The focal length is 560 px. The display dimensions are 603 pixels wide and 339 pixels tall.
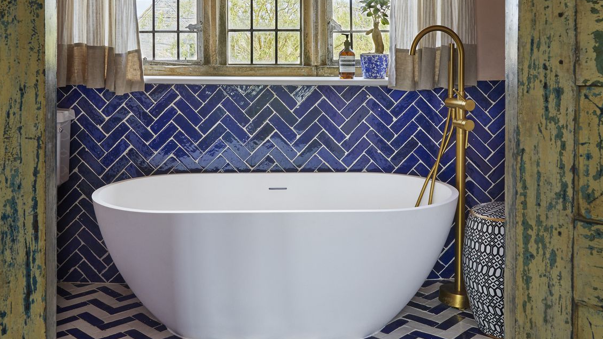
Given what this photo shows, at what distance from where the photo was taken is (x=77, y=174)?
3038mm

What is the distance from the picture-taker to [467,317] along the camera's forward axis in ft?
8.78

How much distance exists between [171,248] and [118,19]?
1.39 metres

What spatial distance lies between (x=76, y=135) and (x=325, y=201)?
1404 millimetres

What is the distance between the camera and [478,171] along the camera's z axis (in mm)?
3151

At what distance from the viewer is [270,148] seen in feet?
10.2

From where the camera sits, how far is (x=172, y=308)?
7.50 ft

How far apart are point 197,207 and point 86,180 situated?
64 cm

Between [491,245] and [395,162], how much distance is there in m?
0.87

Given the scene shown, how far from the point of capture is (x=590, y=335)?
3.33 ft

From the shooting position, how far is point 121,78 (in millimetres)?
2893

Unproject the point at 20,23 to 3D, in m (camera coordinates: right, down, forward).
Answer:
(-0.52, -0.27, 1.01)

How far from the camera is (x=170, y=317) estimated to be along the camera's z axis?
233cm

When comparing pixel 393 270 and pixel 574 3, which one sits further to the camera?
pixel 393 270

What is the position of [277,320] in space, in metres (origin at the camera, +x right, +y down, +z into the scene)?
(-0.10, 0.62, 2.28)

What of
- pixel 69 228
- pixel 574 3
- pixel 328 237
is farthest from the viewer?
pixel 69 228

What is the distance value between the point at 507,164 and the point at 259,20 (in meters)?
2.59

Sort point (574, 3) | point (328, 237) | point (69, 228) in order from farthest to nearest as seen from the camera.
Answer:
point (69, 228), point (328, 237), point (574, 3)

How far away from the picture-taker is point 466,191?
319 centimetres

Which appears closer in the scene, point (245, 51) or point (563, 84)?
point (563, 84)

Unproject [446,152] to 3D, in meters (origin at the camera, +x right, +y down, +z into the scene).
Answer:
(0.80, -0.10, 3.13)

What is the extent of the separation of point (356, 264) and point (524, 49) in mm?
1307

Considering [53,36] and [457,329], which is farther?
[457,329]
